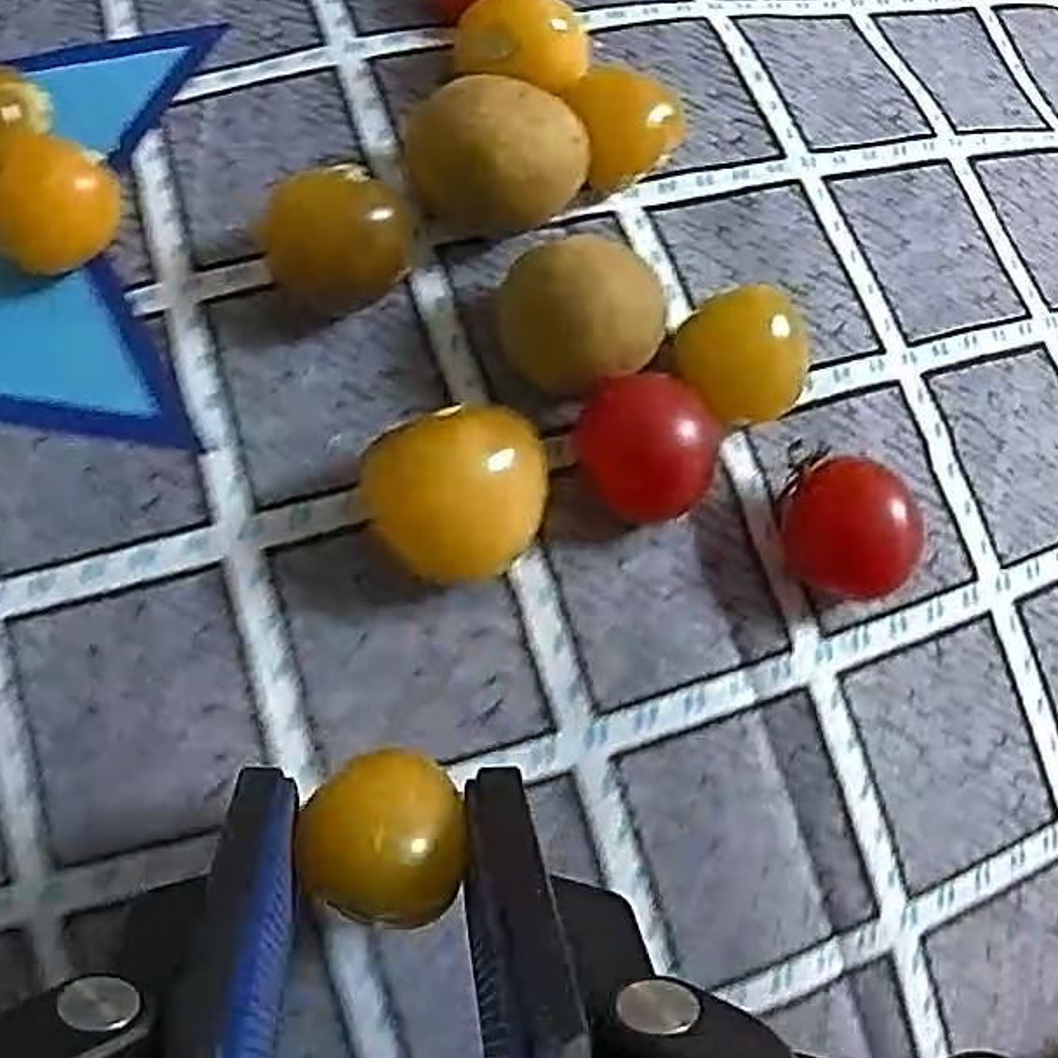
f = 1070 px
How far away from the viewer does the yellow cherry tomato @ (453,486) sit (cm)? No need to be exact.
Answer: ~14 cm.
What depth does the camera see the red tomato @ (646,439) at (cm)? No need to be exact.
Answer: ~14 cm.
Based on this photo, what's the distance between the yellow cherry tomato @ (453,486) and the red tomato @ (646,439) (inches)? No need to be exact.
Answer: ~1 in.
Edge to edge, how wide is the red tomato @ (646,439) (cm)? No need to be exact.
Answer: ~2 cm.
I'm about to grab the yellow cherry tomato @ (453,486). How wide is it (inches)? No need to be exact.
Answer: ~1 in.
